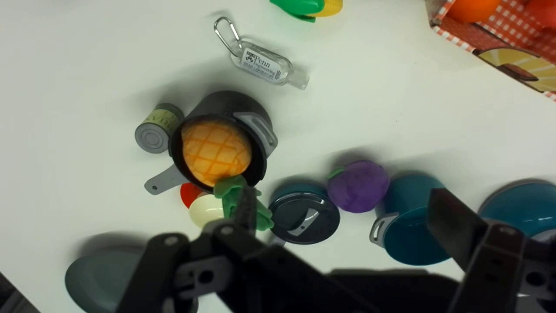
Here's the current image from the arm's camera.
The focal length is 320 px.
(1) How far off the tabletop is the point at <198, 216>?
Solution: 1.4 inches.
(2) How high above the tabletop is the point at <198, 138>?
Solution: 3.5 inches.
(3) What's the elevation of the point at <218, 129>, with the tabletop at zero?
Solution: 3.1 inches.
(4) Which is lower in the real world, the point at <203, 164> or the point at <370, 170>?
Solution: The point at <370, 170>.
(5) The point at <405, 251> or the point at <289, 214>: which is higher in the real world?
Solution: The point at <405, 251>.
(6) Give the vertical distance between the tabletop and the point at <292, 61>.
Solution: 0.0 inches.
